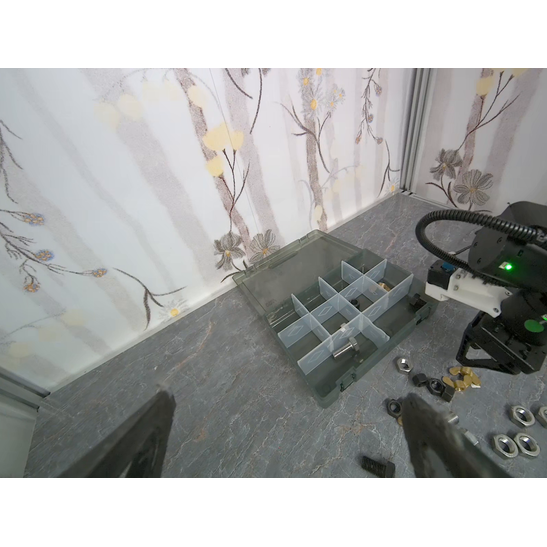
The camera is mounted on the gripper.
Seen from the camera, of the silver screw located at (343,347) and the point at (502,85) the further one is the point at (502,85).
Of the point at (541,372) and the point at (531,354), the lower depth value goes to the point at (531,354).
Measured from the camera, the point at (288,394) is 40 cm away.
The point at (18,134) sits 36 cm from the camera.
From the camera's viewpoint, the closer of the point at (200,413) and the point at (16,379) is the point at (200,413).
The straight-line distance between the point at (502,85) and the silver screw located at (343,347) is 71 cm.
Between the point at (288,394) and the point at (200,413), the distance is 16 cm.
